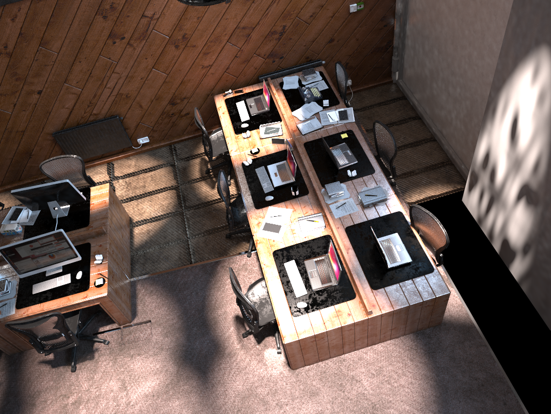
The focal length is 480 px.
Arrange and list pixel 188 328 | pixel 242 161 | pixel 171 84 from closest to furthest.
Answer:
pixel 188 328
pixel 242 161
pixel 171 84

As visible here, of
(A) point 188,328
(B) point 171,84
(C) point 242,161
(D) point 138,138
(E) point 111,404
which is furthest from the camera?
(D) point 138,138

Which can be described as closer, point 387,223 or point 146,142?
point 387,223

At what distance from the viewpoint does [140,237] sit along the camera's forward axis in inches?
263

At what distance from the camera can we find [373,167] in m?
5.89

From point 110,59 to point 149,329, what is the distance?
3649 mm

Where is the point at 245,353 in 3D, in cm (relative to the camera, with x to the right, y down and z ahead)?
(-34, 166, 541)

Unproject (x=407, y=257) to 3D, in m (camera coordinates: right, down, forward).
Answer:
(1.38, 0.53, 4.99)

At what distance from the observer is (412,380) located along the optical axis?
4.97 meters

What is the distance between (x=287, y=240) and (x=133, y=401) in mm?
2448

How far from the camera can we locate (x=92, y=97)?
6890 millimetres

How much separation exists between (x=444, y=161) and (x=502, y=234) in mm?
1690

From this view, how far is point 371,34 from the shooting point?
727 centimetres

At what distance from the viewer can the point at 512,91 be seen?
14.6ft

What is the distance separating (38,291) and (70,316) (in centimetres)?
45

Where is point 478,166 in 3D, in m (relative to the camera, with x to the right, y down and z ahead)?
(2.33, -0.47, 5.48)

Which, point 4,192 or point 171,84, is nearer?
point 171,84

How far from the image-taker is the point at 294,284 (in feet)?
16.5

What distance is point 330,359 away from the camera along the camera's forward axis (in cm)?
523

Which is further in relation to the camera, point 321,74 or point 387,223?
point 321,74

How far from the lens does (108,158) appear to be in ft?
25.3

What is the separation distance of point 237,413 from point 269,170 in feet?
9.35

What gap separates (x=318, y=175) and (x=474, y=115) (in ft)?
6.77
